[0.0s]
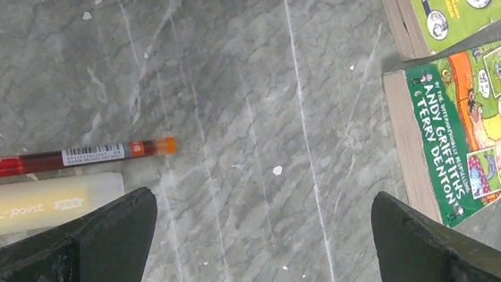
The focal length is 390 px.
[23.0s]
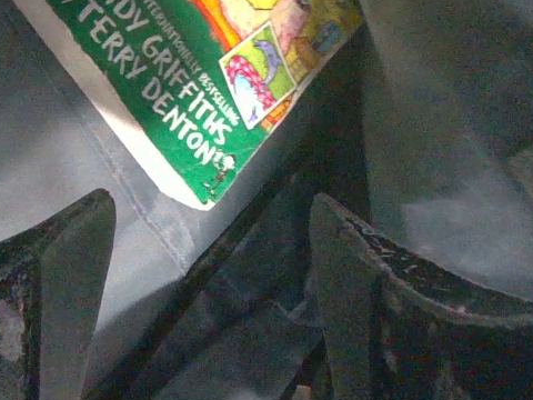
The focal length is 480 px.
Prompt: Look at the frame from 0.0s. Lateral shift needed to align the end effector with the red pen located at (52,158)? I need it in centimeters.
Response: left 10.8cm

